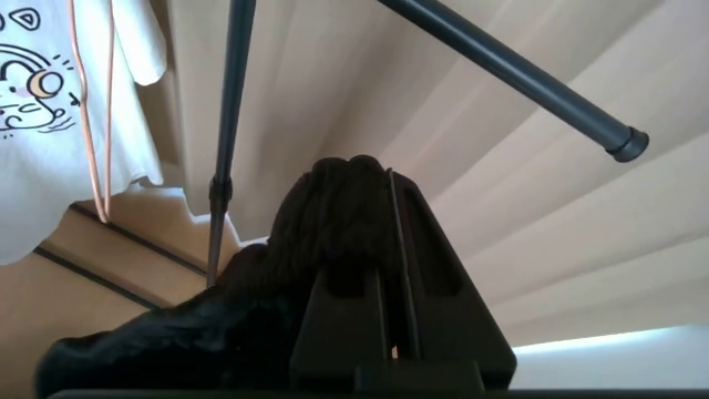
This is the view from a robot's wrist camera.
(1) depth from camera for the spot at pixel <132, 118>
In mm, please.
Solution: Roughly 768mm from the viewpoint.
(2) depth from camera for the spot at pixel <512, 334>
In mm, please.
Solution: Roughly 1249mm from the viewpoint.
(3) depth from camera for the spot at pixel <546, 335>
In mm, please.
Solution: Roughly 1162mm from the viewpoint.
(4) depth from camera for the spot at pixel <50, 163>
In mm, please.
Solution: Roughly 757mm from the viewpoint.
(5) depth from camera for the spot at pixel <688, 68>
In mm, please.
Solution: Roughly 444mm from the viewpoint.
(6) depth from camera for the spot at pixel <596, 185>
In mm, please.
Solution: Roughly 631mm from the viewpoint.
